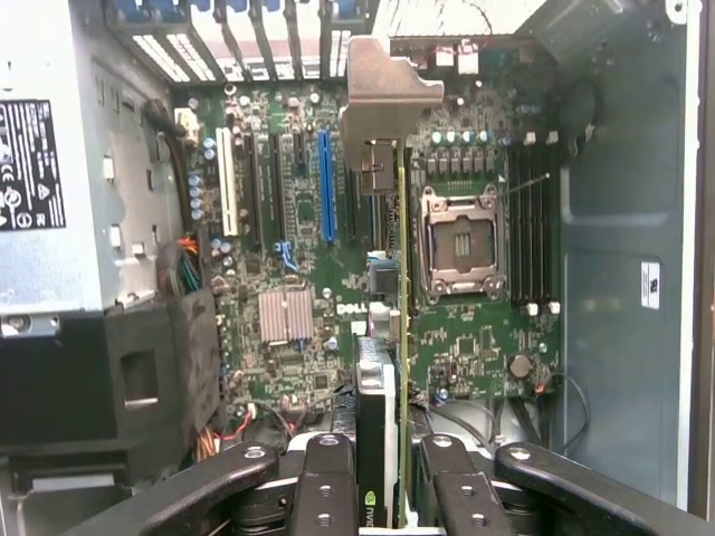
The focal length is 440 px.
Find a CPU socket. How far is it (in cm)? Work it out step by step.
Location: (460, 228)
Edge pixels: (460, 197), (463, 293)
Apparent span = √((463 − 460)² + (293 − 197)²) = 96 px
Real span ≈ 8.4 cm
Depth = focal length × real span ÷ apparent span = 440 × 8.4 ÷ 96 = 38.5 cm
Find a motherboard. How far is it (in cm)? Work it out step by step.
Location: (294, 235)
Edge pixels: (207, 261), (556, 214)
Apparent span = √((556 − 207)² + (261 − 214)²) = 352 px
Real span ≈ 30.8 cm
Depth = focal length × real span ÷ apparent span = 440 × 30.8 ÷ 352 = 38.5 cm
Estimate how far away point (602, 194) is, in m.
0.34
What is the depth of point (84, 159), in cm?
22.3
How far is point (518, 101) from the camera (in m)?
0.38
